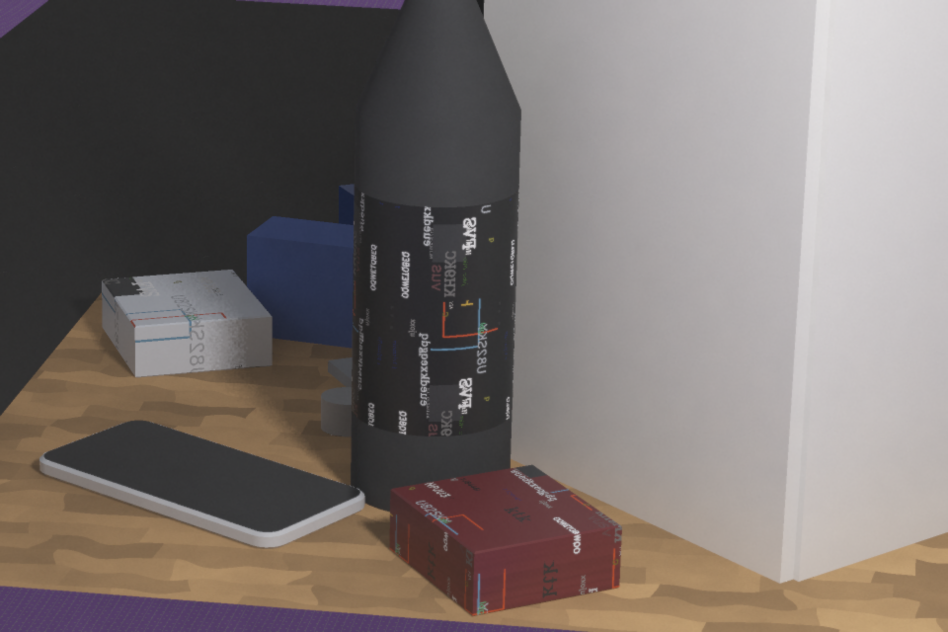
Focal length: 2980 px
[request] Could you check which is nearer to the camera, the block @ (304, 278) or the box @ (505, 539)?
[reply] box
[request] If I'm looking through this camera, how far away is the phone @ (203, 483)? Answer in m. Leave out the unit.
[reply] 1.40
[request] Is the point at (259, 489) more than 0.7 metres from where the picture was taken? (yes/no)
[reply] yes
[request] Kindly provide the distance between the phone @ (203, 483) and the box @ (505, 539). Answer in m. Leave out the unit.
[reply] 0.18
[request] Is distance camera to the point at (782, 301) smaller than 0.9 metres? (yes/no)
[reply] no
[request] what is distance of the point at (634, 283) to the camera
Answer in m. Leave out the unit.
[reply] 1.36
[request] Estimate the real-world distance between the point at (634, 283) and the block @ (304, 278). Answer in m. Leave out the unit.
[reply] 0.29
[request] Tell me the distance from the viewpoint to the point at (389, 133). Answer in m. Leave out the unit.
[reply] 1.33
